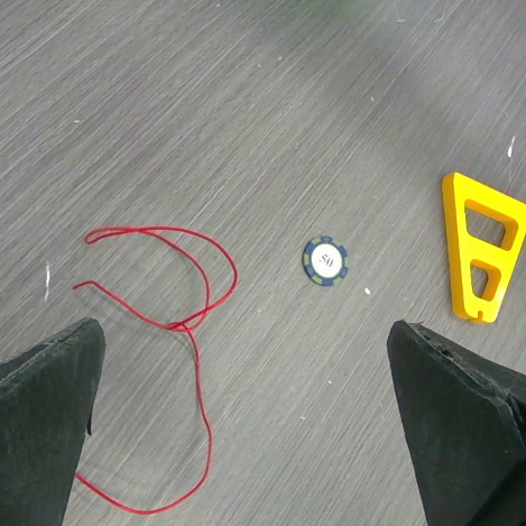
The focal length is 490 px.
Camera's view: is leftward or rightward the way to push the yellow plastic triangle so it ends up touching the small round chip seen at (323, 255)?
Leftward.
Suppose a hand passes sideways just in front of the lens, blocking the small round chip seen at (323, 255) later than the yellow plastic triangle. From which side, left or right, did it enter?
Right.
